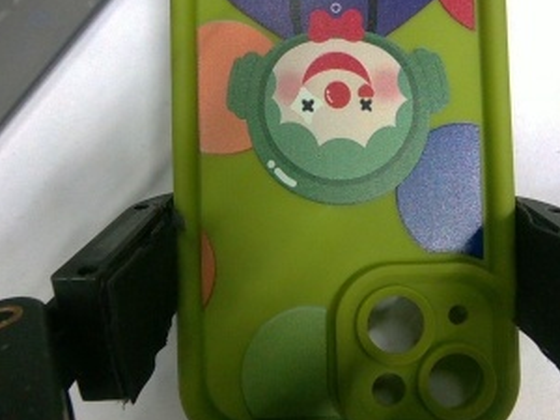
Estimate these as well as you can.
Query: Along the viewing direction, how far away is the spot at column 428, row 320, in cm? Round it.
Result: 8
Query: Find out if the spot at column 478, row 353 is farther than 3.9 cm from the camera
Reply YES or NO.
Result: YES.
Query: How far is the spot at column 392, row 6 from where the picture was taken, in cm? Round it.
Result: 8
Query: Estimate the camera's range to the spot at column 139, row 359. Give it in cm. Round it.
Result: 7
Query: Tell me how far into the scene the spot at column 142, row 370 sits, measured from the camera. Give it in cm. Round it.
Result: 7
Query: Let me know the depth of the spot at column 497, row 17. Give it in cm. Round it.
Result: 8
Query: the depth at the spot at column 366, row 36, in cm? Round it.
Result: 8
